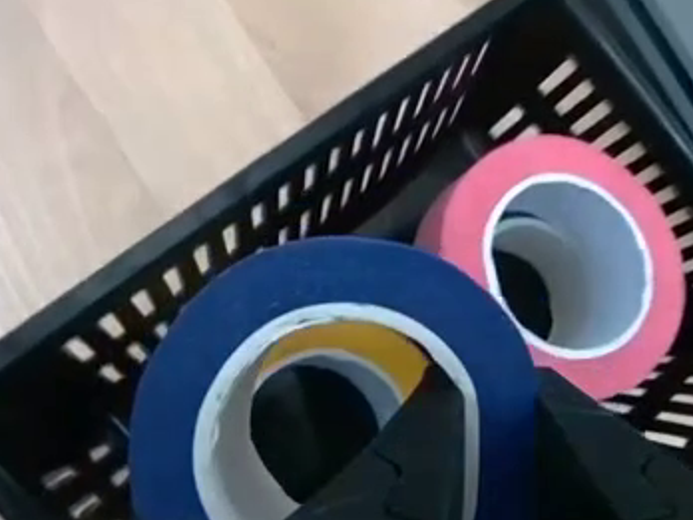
distance between the pink roll located at [568, 258] and the blue tape roll located at [323, 405]:
0.071 metres
viewer distance to the blue tape roll located at [323, 405]:
0.163 metres
estimated depth of the pink roll located at [568, 258]:
0.153 metres
the point at [459, 232] camera depth:
0.132 metres
